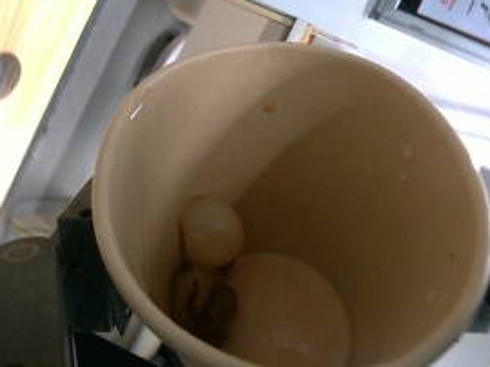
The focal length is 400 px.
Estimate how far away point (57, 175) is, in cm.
173.0
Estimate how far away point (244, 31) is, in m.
1.488
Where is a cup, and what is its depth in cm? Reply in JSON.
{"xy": [280, 128], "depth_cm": 11.5}
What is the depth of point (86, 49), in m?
1.500
